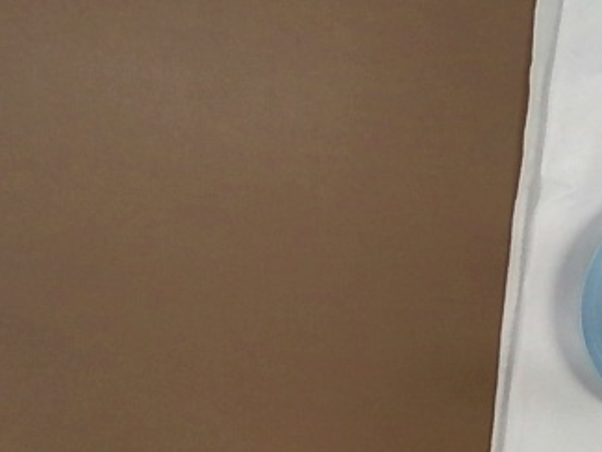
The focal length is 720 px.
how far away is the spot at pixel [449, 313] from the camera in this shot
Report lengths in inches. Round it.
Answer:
23 in
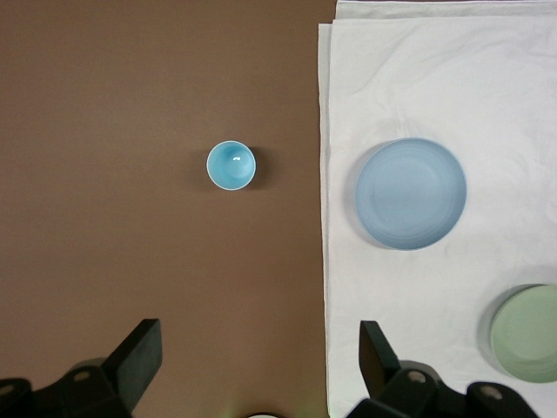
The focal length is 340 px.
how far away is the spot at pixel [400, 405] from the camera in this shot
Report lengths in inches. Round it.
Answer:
4 in
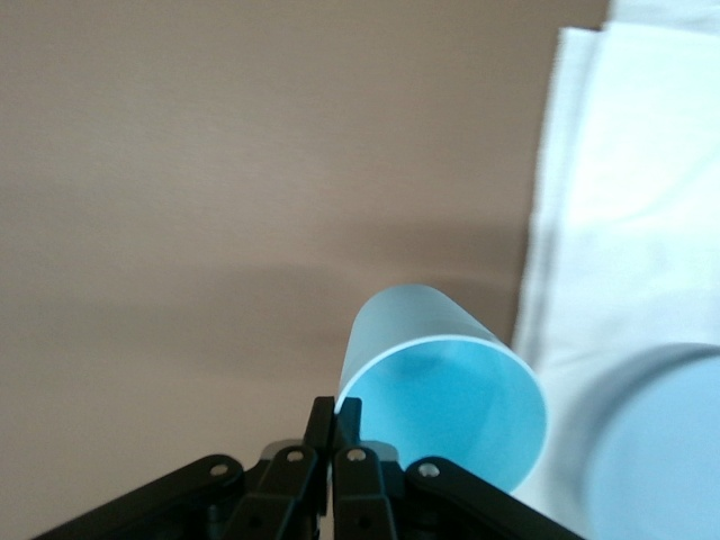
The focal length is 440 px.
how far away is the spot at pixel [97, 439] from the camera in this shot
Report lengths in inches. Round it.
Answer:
13 in
